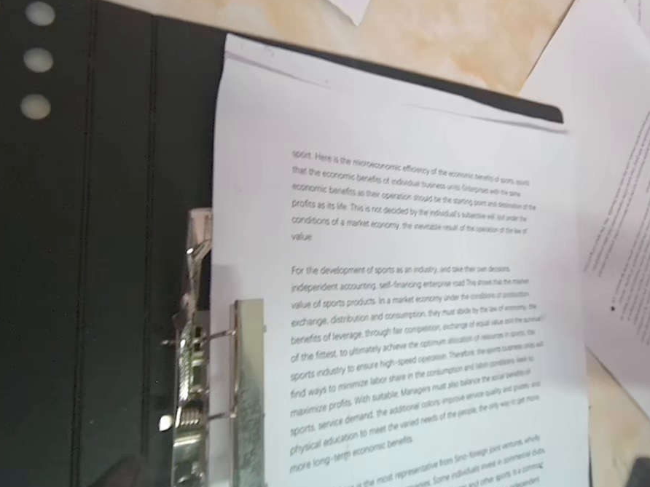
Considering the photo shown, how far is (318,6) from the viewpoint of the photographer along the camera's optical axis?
213mm

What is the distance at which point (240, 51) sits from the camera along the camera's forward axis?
195 mm

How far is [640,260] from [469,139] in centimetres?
16.6

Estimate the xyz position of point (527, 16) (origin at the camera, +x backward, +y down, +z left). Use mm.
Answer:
(-278, -131, -125)

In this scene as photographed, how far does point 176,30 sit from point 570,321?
0.246 meters

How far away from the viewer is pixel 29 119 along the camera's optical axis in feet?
0.541

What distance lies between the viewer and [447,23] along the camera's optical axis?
248mm

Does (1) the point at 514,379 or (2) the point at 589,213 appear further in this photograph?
(2) the point at 589,213

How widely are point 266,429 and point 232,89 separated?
122 mm

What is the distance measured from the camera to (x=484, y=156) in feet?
0.819

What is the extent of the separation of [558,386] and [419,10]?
0.205m

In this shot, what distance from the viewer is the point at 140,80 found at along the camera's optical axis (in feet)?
0.588

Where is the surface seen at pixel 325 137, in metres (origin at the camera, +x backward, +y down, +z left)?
(-0.209, -0.043, -0.001)

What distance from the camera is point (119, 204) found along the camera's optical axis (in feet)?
0.573

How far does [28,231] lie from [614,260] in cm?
31.1

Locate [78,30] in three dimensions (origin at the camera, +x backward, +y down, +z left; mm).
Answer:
(-172, -68, 82)

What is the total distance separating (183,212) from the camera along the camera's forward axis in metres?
0.183

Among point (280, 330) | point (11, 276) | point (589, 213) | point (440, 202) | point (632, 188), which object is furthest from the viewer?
point (632, 188)

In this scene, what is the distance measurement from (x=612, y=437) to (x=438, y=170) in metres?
0.193

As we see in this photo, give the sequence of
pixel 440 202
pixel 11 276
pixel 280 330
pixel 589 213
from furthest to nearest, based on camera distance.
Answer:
1. pixel 589 213
2. pixel 440 202
3. pixel 280 330
4. pixel 11 276

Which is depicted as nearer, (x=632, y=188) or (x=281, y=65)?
(x=281, y=65)

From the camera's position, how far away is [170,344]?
7.06 inches

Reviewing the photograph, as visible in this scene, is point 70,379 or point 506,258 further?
point 506,258
